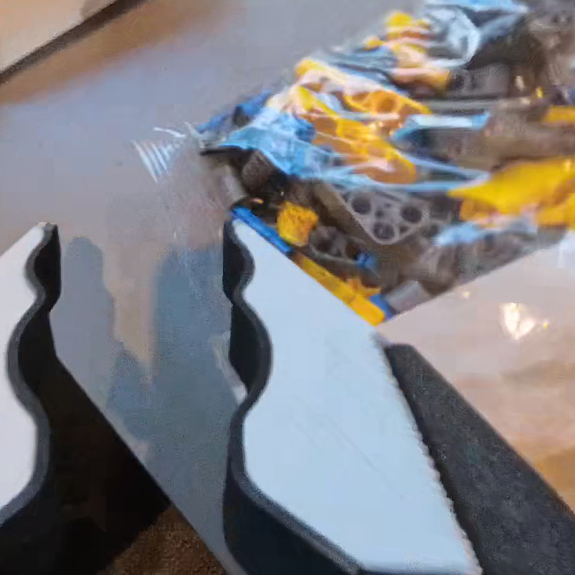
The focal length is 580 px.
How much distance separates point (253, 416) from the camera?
0.083 m

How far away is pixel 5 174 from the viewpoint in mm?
178

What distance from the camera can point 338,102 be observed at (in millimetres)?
163

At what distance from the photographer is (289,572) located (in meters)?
0.072

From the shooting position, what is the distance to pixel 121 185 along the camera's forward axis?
0.579 ft

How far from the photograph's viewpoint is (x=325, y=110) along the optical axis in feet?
0.533

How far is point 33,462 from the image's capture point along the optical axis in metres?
0.069
